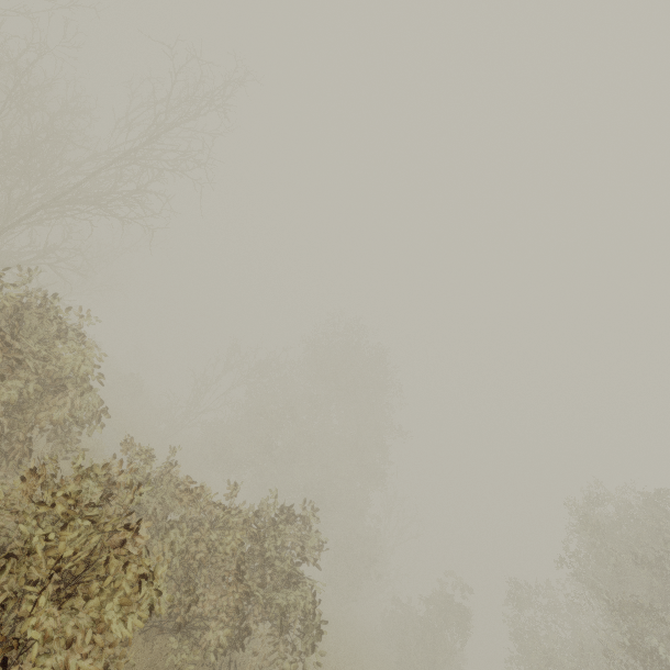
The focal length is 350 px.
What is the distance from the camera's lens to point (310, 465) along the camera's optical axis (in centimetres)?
2733

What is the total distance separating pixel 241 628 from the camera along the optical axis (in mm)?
6631

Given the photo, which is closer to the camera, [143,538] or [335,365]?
[143,538]

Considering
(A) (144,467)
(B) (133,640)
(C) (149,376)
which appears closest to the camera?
(B) (133,640)

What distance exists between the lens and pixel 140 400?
103 feet

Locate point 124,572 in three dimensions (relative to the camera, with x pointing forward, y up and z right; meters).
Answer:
(3.38, -2.33, -2.05)

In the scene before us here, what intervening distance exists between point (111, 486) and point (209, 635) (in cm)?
341

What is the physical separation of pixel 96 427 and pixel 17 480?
419 cm

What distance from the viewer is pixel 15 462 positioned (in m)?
6.78

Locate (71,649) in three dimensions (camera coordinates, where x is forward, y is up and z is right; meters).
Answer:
(2.76, -2.52, -2.10)

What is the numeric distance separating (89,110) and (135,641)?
23.7 m

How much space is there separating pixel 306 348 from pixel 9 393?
83.0 feet

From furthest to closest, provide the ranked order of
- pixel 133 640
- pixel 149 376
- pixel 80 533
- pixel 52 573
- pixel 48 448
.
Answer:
pixel 149 376 > pixel 48 448 > pixel 133 640 > pixel 80 533 > pixel 52 573

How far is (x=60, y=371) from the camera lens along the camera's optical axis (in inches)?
278

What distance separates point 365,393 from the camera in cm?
2994

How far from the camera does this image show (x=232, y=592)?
6.11 meters

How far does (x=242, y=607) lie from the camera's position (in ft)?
22.7

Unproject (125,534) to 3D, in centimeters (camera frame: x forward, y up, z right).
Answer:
(360, -207, -216)

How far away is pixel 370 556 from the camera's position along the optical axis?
2479 centimetres

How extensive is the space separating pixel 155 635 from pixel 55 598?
13.4 feet

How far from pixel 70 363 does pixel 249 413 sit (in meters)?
25.7

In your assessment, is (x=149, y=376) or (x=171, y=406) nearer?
(x=171, y=406)

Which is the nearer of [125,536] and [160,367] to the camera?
[125,536]
